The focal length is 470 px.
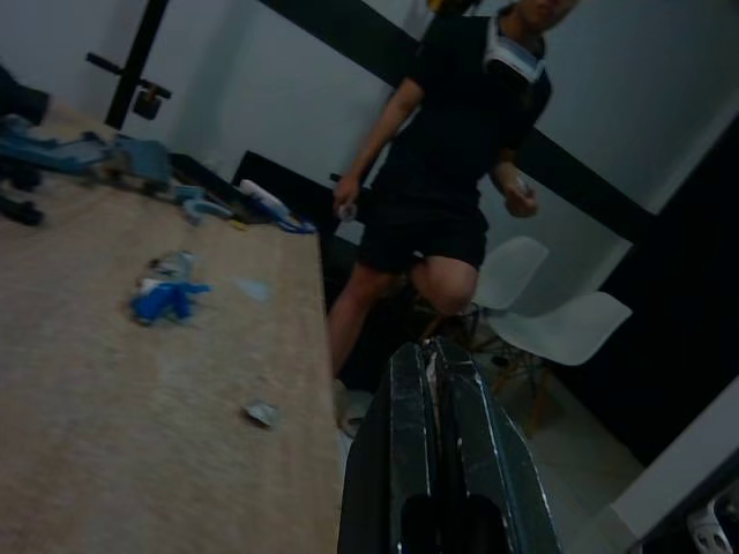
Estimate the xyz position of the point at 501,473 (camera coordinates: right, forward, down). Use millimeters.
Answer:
(19, 69, 29)

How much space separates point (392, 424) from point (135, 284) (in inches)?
11.93

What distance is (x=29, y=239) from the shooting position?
1.004 feet

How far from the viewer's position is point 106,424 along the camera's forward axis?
22.2cm

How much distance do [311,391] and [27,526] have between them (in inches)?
7.17

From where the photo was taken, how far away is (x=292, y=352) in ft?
1.189

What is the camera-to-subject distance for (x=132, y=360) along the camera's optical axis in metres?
0.266

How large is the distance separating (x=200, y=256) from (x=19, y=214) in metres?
0.135

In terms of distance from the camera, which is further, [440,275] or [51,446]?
[440,275]

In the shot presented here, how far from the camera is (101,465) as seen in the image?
0.202m

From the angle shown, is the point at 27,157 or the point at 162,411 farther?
the point at 27,157

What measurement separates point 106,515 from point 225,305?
196 millimetres

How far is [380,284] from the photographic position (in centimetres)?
125.7

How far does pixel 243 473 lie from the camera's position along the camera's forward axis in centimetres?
23.9

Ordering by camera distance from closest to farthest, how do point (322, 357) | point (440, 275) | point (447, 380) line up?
1. point (447, 380)
2. point (322, 357)
3. point (440, 275)

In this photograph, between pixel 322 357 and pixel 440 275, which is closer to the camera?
pixel 322 357

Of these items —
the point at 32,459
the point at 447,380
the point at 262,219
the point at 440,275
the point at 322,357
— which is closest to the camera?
the point at 447,380

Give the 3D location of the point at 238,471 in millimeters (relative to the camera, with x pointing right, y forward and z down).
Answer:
(-70, 240, 100)

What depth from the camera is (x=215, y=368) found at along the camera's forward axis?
0.298 meters

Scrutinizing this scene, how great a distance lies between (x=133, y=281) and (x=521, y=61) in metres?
1.185

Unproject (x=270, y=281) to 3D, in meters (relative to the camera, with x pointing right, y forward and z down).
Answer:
(-0.099, 0.448, 0.005)

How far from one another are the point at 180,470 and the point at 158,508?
0.075ft

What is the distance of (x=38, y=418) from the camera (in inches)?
8.08
